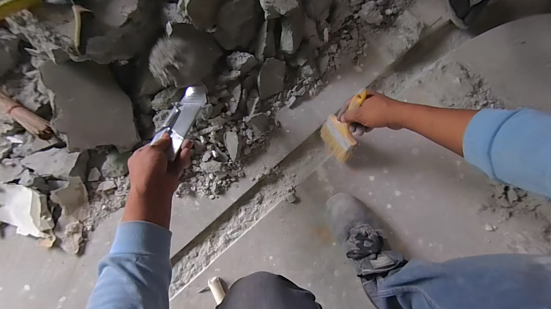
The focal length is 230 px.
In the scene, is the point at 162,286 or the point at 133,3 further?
the point at 133,3

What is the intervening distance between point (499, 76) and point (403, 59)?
231mm

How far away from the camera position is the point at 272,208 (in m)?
0.63

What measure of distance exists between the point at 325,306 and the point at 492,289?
43.2cm

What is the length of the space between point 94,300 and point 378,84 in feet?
2.45

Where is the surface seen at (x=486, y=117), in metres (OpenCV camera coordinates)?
(0.271, -0.048, 0.301)

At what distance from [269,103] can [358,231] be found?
1.306 ft

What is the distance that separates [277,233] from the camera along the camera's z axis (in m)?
0.61

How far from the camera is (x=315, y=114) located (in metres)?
0.65

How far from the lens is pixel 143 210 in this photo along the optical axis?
33.2 centimetres

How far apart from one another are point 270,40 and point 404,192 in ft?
1.72

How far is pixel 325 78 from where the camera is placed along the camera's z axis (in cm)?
66.0

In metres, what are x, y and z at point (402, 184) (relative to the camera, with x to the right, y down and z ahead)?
(0.332, 0.078, 0.613)

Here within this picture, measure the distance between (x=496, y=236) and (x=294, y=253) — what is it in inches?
19.89

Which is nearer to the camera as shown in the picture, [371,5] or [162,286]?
[162,286]

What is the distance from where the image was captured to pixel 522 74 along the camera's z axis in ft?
1.95

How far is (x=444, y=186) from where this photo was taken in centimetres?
60.3

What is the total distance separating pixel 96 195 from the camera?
2.074 feet

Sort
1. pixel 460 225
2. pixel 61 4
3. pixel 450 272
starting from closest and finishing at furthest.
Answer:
1. pixel 450 272
2. pixel 61 4
3. pixel 460 225

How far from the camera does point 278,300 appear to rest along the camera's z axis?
0.32 meters

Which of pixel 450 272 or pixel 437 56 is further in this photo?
pixel 437 56

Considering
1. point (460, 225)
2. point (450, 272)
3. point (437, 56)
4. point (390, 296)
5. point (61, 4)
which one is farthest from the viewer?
point (437, 56)

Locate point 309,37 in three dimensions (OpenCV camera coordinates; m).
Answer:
(0.093, -0.322, 0.640)
